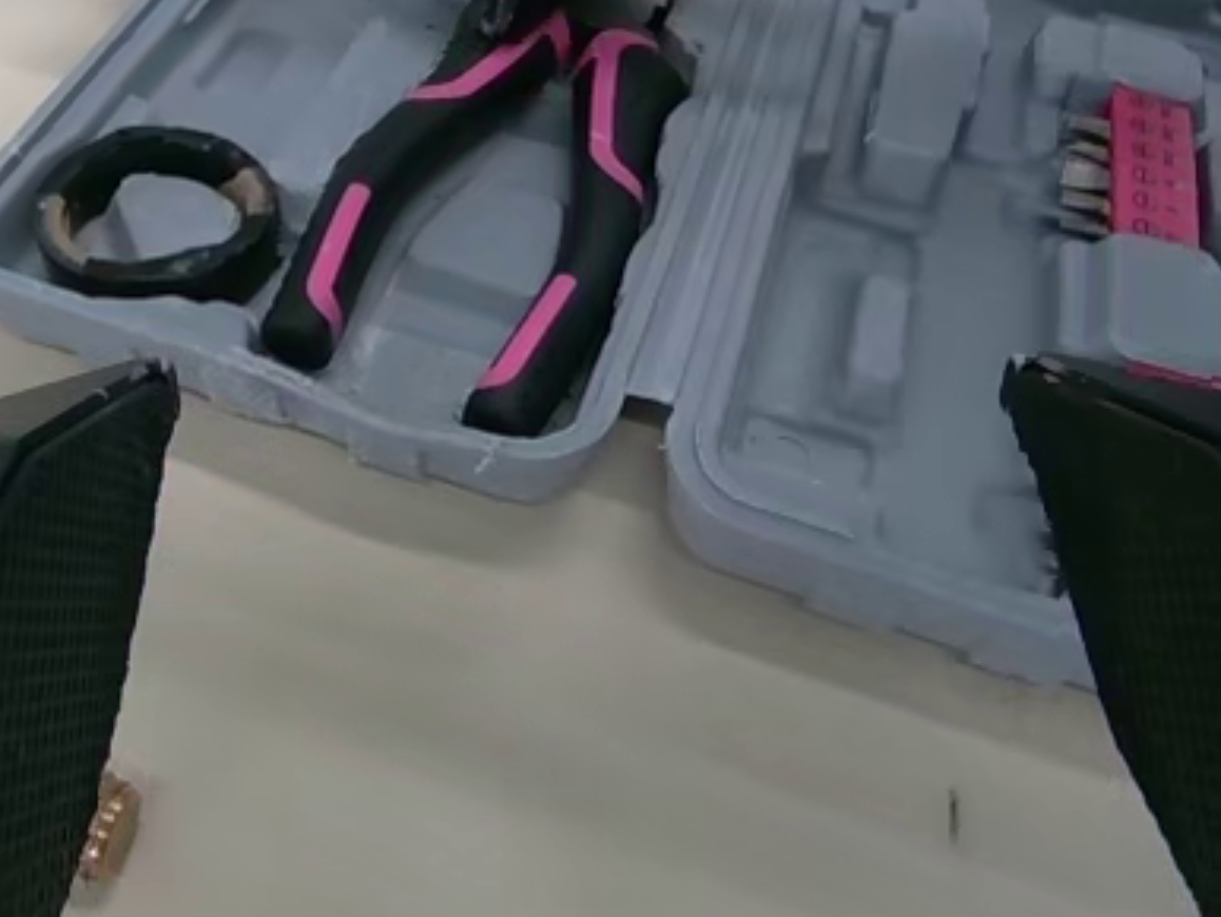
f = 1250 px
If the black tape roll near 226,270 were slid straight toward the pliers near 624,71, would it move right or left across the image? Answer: Right
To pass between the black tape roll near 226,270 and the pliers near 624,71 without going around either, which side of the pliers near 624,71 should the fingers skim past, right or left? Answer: Left
